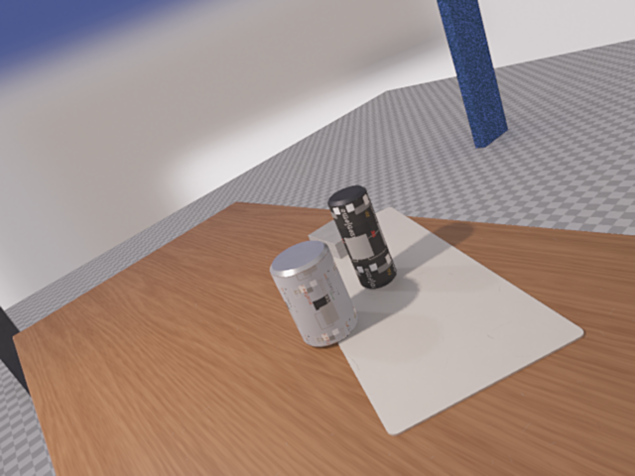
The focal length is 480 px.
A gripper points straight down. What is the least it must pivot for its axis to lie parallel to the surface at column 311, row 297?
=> About 0°
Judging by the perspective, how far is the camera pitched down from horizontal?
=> About 22°
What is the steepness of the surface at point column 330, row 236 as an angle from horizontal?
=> About 1°
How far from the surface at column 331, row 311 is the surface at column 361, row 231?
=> About 4.5 inches
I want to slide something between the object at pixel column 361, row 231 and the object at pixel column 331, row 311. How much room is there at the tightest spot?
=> About 1.7 inches
